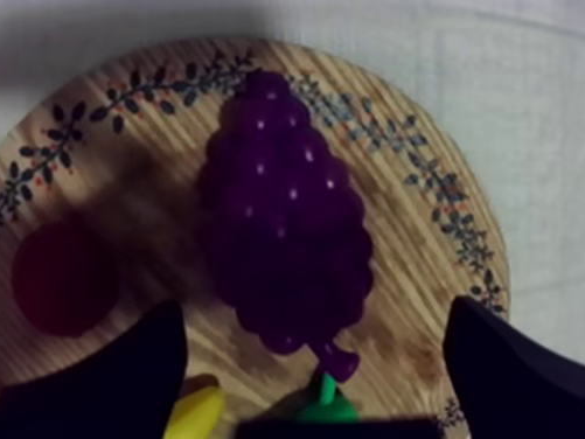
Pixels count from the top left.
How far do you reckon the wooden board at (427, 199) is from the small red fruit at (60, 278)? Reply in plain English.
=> distance from the wooden board at (427, 199) to the small red fruit at (60, 278) is roughly 7.0 inches
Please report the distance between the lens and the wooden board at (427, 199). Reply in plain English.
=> In camera coordinates, the wooden board at (427, 199) has a depth of 9.0 inches.
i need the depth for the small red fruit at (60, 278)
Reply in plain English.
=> The small red fruit at (60, 278) appears at a camera distance of 6.4 inches.
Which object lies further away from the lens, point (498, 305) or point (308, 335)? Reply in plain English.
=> From the camera's viewpoint, the farther of point (498, 305) and point (308, 335) is point (498, 305).
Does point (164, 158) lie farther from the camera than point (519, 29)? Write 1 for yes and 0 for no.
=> 0
